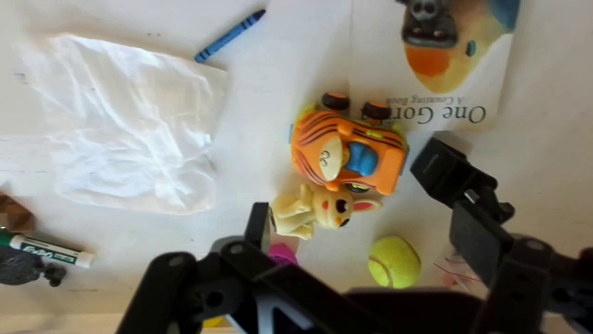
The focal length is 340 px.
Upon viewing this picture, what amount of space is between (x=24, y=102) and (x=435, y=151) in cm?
44.0

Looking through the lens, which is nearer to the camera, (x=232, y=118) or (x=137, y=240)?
(x=232, y=118)

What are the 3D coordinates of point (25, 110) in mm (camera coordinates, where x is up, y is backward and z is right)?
(64, -364, -292)

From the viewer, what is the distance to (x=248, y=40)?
1.111 feet

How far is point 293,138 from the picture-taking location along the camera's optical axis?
1.147 ft

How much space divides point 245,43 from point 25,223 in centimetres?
34.4

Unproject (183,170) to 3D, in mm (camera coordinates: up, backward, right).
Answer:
(-1, -378, -128)

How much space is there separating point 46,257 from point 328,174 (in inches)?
15.17

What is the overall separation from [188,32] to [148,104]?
8.4 cm

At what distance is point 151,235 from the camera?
1.426ft

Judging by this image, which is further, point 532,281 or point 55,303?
point 55,303

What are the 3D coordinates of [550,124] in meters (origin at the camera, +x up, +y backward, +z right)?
(0.050, -0.378, 0.279)

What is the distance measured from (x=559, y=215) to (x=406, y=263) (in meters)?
0.217

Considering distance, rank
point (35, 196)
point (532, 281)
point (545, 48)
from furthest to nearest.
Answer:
point (35, 196), point (545, 48), point (532, 281)

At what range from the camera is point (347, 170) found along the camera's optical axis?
0.343 m

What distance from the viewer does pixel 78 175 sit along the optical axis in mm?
393

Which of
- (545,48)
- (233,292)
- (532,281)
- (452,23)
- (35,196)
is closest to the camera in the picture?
(532,281)

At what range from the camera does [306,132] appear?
329 millimetres

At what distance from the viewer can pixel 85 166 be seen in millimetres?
388

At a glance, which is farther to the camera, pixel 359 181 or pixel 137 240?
pixel 137 240

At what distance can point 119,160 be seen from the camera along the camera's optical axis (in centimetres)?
38.6

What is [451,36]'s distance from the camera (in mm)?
328

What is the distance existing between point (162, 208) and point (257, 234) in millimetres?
322
